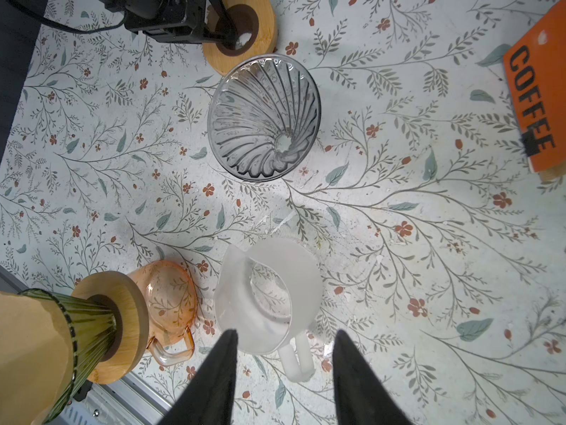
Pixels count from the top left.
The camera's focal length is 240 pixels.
What distance separates the frosted carafe at pixel <269, 294> from the camera, in cm? roughly 29.2 cm
The spot at <107, 177> and the brown paper coffee filter at pixel <19, 352>: which of them is farther from the lens? the spot at <107, 177>
How much is the distance from the orange COFFEE pack at pixel <563, 91> to the green dripper at pixel <86, 324>, in cm? roughly 41.0 cm
From the camera's point of view, which is nearer: the spot at <355, 20> or the green dripper at pixel <86, 324>? the green dripper at pixel <86, 324>
Of the two, the spot at <323, 268> and the orange carafe at pixel <167, 301>, which is closest to the camera? the spot at <323, 268>
Tell me how far into the scene the orange COFFEE pack at pixel <563, 91> sits, measured from the camera. Use cm. roughly 17.6 cm
What's the range from the camera to the spot at <220, 250>, in cm? roughly 31.5 cm
